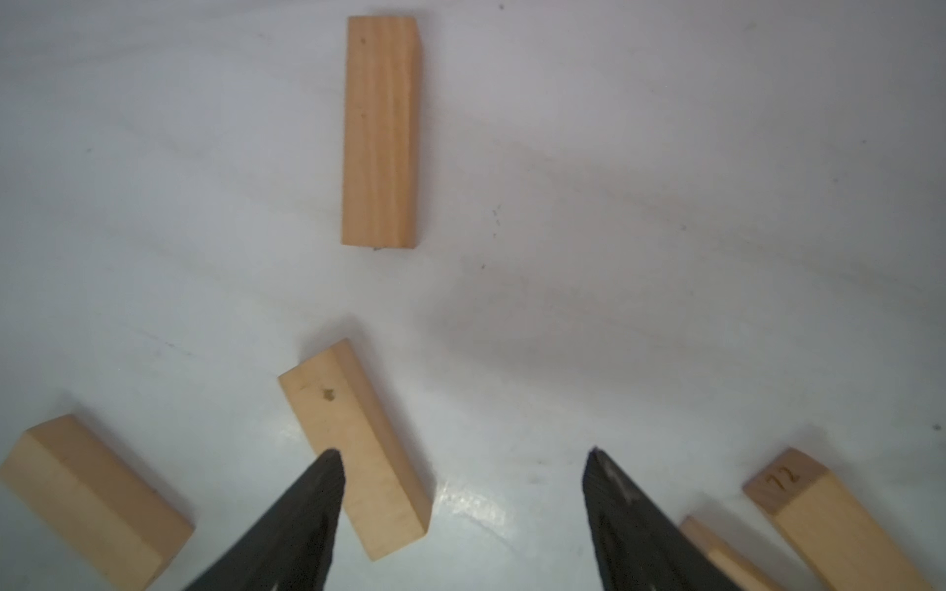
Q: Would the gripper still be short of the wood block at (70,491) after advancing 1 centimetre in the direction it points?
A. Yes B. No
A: A
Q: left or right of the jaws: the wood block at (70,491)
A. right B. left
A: B
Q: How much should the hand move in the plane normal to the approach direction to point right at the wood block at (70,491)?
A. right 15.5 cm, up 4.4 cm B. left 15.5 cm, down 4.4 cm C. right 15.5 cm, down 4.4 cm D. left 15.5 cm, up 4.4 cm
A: B
